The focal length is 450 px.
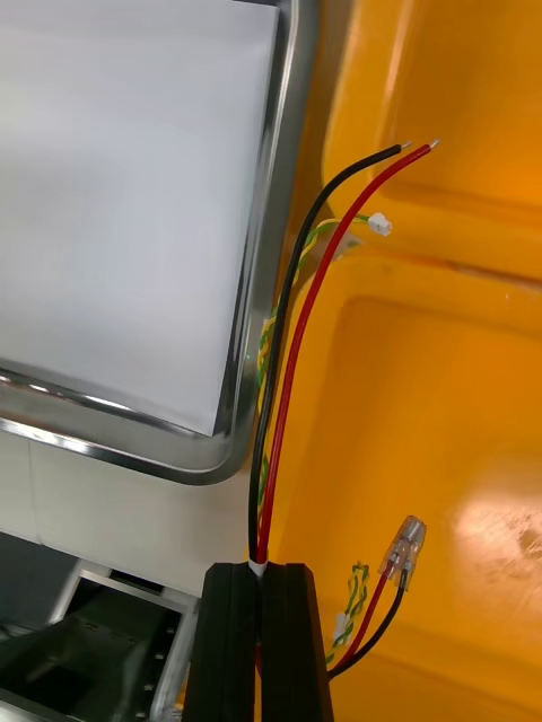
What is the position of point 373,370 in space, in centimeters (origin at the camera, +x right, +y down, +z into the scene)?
(5.9, 0.5, 23.4)

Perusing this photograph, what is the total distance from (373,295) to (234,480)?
17.6cm

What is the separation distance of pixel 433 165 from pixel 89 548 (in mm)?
351

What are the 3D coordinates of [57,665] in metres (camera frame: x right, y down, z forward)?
(-0.235, 0.351, 0.507)

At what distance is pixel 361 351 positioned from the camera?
23.2cm

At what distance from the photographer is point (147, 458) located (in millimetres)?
255

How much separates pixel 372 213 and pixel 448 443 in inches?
5.85

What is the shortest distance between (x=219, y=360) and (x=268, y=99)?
130 millimetres

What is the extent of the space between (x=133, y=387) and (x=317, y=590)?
0.610ft

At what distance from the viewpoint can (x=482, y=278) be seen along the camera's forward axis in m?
0.145

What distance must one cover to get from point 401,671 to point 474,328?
0.252 meters

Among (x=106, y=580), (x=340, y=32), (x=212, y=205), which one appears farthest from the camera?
(x=106, y=580)

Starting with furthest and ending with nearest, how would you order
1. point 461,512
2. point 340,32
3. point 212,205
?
point 461,512
point 212,205
point 340,32

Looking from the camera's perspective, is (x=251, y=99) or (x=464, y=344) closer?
(x=251, y=99)

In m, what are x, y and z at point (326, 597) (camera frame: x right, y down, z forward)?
(0.045, 0.163, 0.304)

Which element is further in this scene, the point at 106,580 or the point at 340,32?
the point at 106,580

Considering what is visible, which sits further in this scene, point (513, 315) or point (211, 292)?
point (211, 292)

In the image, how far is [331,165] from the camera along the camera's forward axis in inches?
5.58

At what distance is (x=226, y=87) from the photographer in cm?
19.6

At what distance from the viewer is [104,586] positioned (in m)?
0.609

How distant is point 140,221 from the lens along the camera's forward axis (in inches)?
9.03

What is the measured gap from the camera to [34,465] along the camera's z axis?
12.81 inches

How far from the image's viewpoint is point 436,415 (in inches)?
9.28
